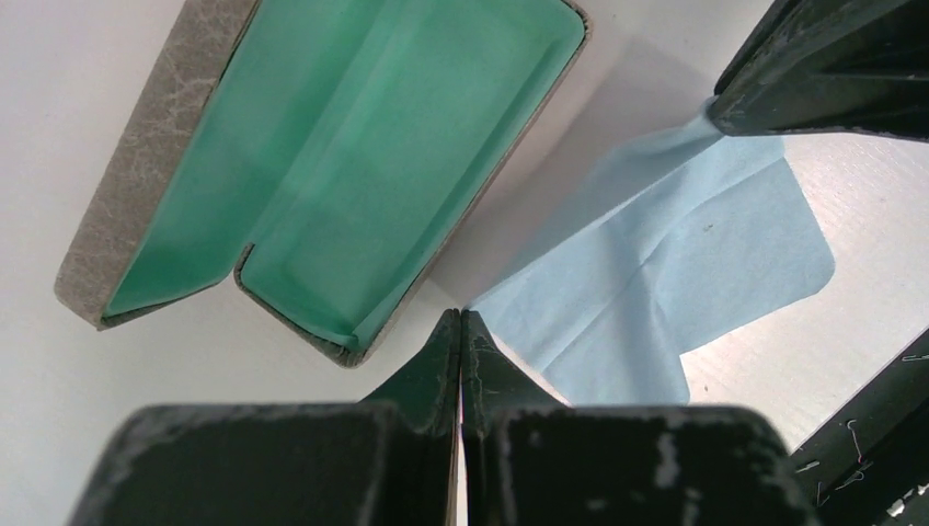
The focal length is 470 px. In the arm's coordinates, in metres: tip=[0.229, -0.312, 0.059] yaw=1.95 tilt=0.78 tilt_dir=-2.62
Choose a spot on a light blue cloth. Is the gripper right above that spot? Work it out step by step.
Light blue cloth: at (681, 247)
Going straight down, the gripper lands at: (479, 295)
Error right in the picture ≈ 0.079 m
Error up in the picture ≈ 0.021 m
Picture right, in the arm's axes = (cos(yaw), sin(yaw)) = (cos(1.95), sin(1.95)) = (-0.370, 0.929)
Picture up, in the arm's axes = (-sin(yaw), cos(yaw)) = (-0.929, -0.370)
Move = error right * picture right + error up * picture up = 0.079 * (-0.370, 0.929) + 0.021 * (-0.929, -0.370) = (-0.049, 0.066) m
Target = tip + move = (0.229, -0.312) + (-0.049, 0.066) = (0.180, -0.246) m
Length of the move = sqrt((-0.049)^2 + 0.066^2) = 0.082 m
Lined up (within 0.02 m)? 0.082 >= 0.02, so no
